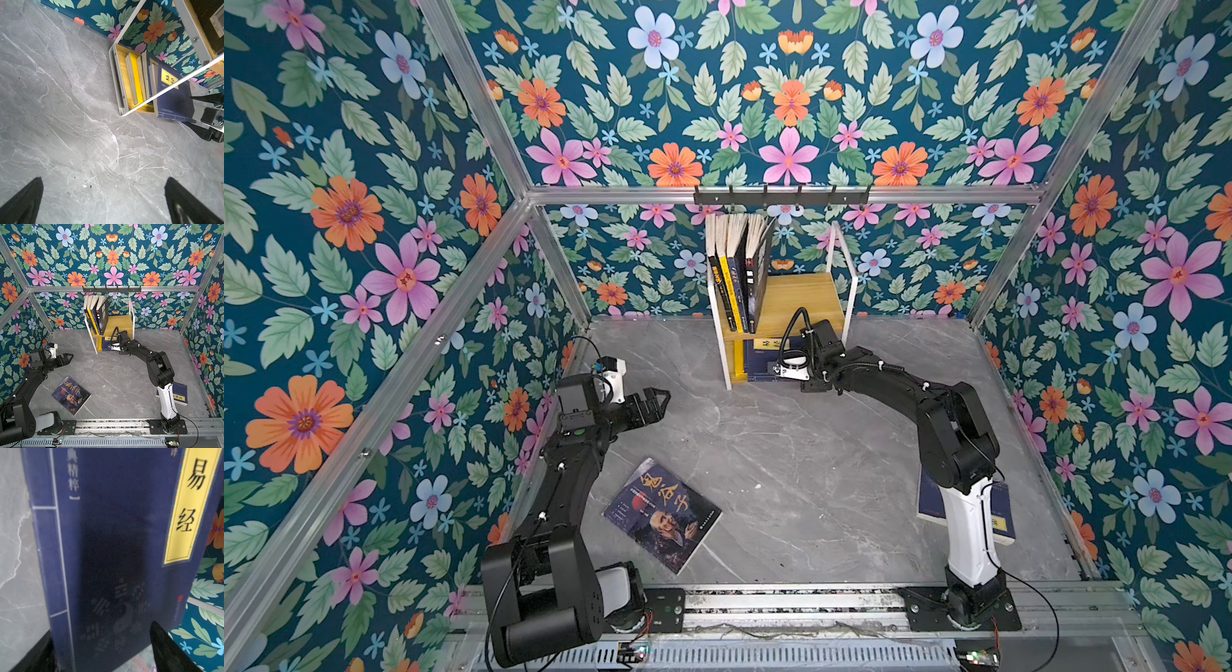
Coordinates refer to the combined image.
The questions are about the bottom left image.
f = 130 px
### How does the arm need to move the fingertips, in the gripper frame, to reach the navy book seen at x=111, y=535? Round it. Reply in plain English.
Measured from the fingertips in the gripper frame, the navy book seen at x=111, y=535 lies 0 centimetres to the right, 7 centimetres up and 1 centimetre forward.

